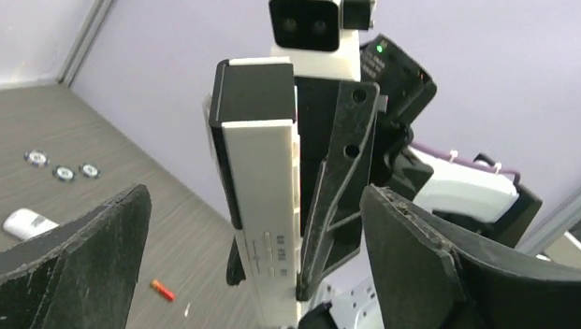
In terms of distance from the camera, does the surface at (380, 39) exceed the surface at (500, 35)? No
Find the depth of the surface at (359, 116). Approx. 22.6 centimetres
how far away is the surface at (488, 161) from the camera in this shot Approx. 54.0 centimetres
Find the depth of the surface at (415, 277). Approx. 9.9 centimetres
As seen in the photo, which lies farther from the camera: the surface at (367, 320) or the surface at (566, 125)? The surface at (566, 125)
